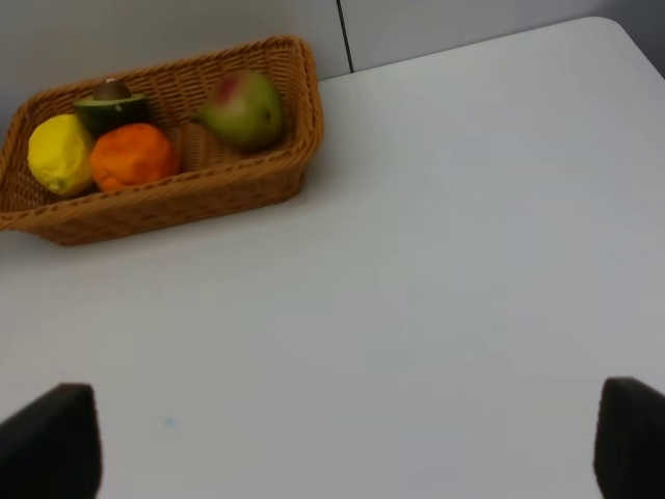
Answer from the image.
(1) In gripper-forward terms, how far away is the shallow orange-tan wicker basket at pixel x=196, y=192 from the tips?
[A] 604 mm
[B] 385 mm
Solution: [B] 385 mm
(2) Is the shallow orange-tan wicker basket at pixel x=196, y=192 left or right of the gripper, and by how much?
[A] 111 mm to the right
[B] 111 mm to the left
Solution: [B] 111 mm to the left
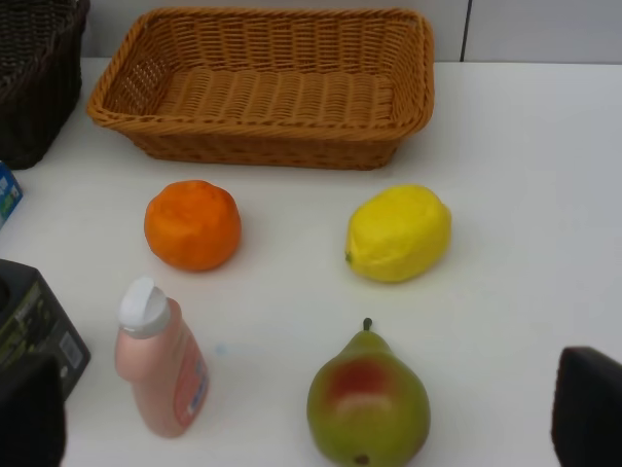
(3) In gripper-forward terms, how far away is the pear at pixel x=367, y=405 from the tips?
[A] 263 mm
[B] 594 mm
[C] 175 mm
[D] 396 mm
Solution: [C] 175 mm
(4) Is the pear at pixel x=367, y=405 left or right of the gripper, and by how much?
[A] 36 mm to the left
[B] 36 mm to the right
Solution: [B] 36 mm to the right
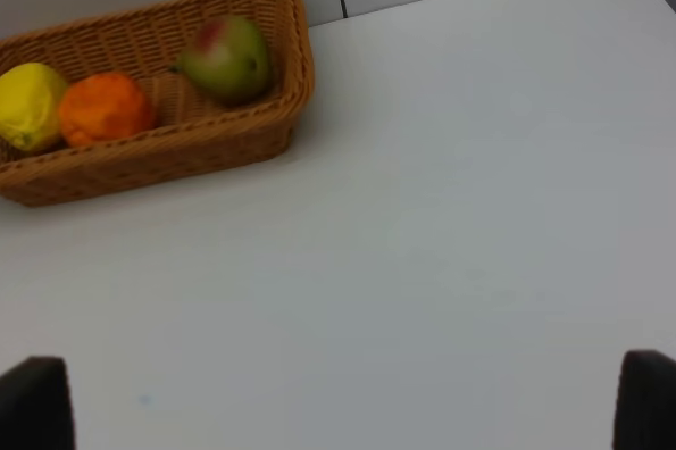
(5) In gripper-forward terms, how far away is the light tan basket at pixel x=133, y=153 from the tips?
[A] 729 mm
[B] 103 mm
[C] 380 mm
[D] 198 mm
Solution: [C] 380 mm
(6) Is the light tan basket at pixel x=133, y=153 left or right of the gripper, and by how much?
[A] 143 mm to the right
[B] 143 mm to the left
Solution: [B] 143 mm to the left
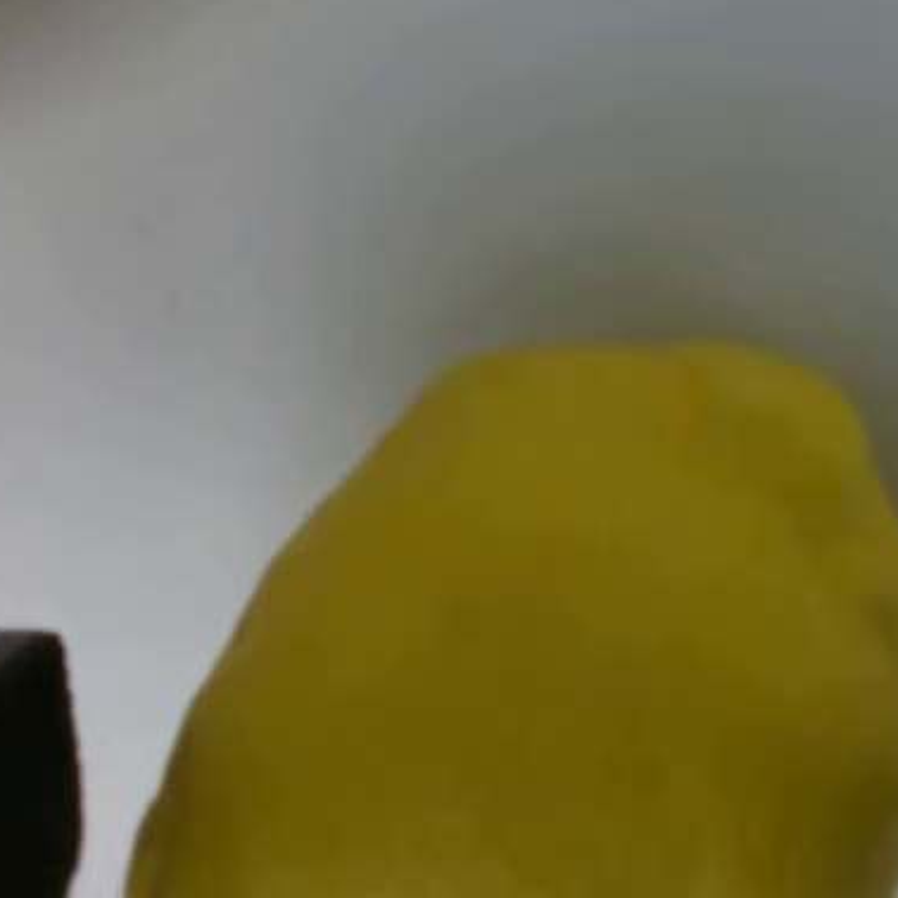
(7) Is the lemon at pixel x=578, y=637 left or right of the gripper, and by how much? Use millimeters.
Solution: 4 mm to the left
